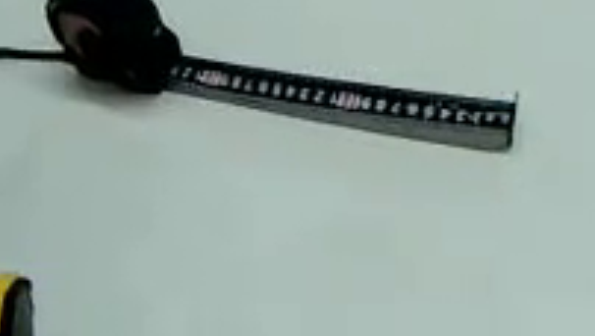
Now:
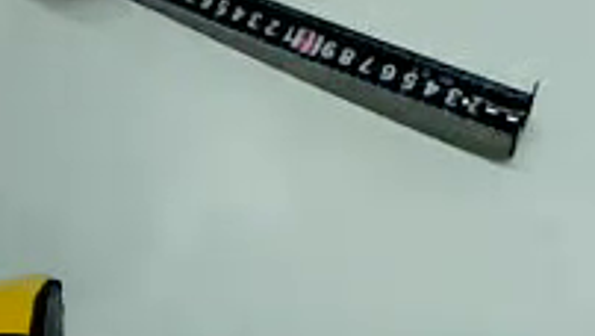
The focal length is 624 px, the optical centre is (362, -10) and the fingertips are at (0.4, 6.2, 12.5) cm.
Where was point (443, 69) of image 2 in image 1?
[451, 99]
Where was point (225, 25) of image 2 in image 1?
[280, 100]
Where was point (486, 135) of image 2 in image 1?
[489, 136]
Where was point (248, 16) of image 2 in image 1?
[299, 91]
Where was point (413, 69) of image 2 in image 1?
[430, 103]
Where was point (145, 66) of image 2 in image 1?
[213, 142]
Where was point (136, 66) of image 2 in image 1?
[205, 143]
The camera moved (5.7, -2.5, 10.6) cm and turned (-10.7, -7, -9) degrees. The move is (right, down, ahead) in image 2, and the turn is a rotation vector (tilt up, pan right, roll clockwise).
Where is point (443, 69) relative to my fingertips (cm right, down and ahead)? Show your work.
In image 1: (451, 99)
Lens distortion: small
With the camera's turn undone = (451, 99) rotated by (10.7, 7, 9) degrees = (519, 2)
Disparity in x = 519 - 443 = 76 px
Pixels from centre = 519 - 362 = 157 px
Depth = (focal length * move right - pixels from centre * move ahead) / disparity = (624 * 5.7 - 157 * 10.6) / 76 = (3556.8 - 1664.2) / 76 = 1892.6 / 76 = 24.9 cm
Right of the camera = (x - centre x) * depth / focal length = (443 - 362) * 24.9 / 624 = 3.2 cm
Down from the camera = (y - centre y) * depth / focal length = (69 - (-10)) * 24.9 / 624 = 3.2 cm
Offset = (right, down, depth) - fingertips = (3.2, 3.2, 24.9) - (0.4, 6.2, 12.5) = (2.8, -3.0, 12.4) cm
Is that point where the fingertips would close? no
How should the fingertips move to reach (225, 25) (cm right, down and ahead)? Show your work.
In image 1: (280, 100)
Lens distortion: small
With the camera's turn undone = (280, 100) rotated by (10.7, 7, 9) degrees = (350, -26)
Disparity in x = 350 - 225 = 125 px
Pixels from centre = 350 - 362 = -12 px
Depth = (focal length * move right - pixels from centre * move ahead) / disparity = (624 * 5.7 - (-12) * 10.6) / 125 = (3556.8 - (-127.2)) / 125 = 3684 / 125 = 29.5 cm
Right of the camera = (x - centre x) * depth / focal length = (225 - 362) * 29.5 / 624 = -6.5 cm
Down from the camera = (y - centre y) * depth / focal length = (25 - (-10)) * 29.5 / 624 = 1.7 cm
Offset = (right, down, depth) - fingertips = (-6.5, 1.7, 29.5) - (0.4, 6.2, 12.5) = (-6.9, -4.5, 17.0) cm
Is that point where the fingertips would close? no
